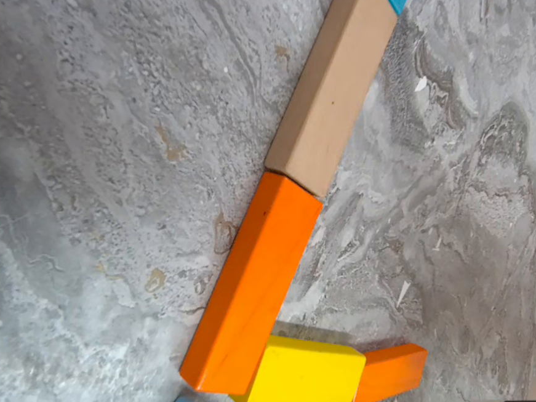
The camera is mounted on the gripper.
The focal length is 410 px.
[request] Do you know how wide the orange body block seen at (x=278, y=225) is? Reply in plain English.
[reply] The orange body block seen at (x=278, y=225) has a width of 3.1 cm.
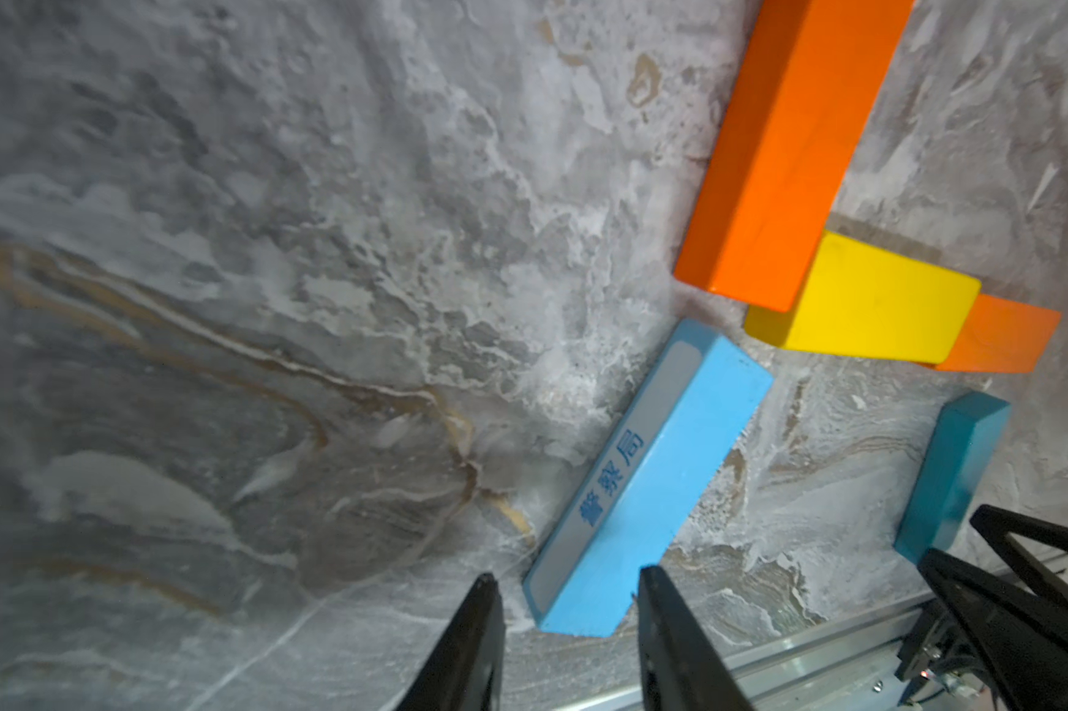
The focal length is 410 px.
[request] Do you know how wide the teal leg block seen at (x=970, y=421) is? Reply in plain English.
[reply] The teal leg block seen at (x=970, y=421) has a width of 2.9 cm.
